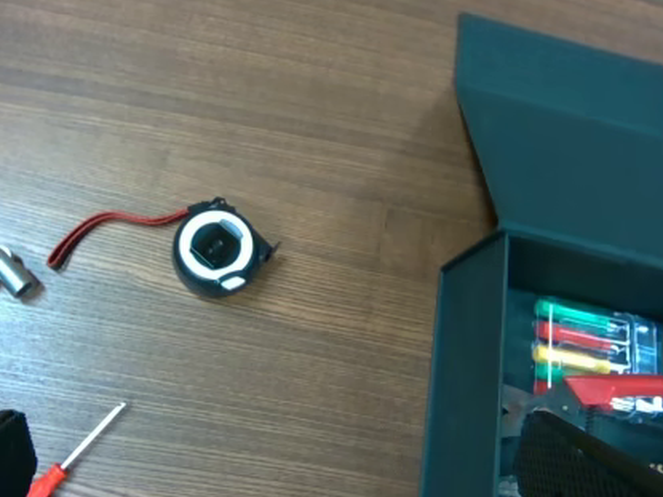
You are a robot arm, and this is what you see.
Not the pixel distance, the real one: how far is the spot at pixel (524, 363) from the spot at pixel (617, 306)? 7.9 cm
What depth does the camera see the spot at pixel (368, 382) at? 34.2 cm
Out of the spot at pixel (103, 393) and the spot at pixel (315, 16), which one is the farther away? The spot at pixel (315, 16)
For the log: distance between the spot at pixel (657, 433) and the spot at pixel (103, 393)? 36.9 cm
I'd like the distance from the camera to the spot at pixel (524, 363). 37.0 cm
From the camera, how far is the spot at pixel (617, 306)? 38.3 cm
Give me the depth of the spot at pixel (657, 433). 37.4 cm
